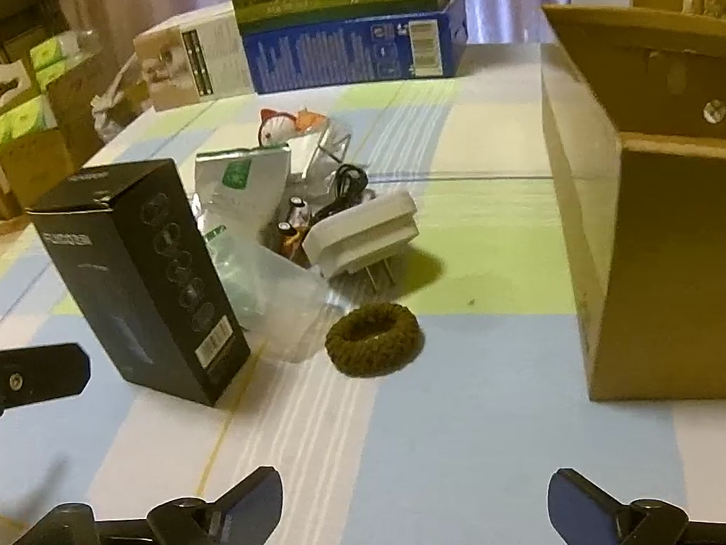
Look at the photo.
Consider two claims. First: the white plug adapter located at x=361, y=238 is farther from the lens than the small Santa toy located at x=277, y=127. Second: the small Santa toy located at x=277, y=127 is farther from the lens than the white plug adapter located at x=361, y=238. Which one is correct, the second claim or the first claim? the second claim
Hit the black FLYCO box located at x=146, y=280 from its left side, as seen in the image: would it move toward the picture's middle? yes
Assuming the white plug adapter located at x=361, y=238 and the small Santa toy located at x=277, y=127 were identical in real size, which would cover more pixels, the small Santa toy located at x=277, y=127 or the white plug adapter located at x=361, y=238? the white plug adapter
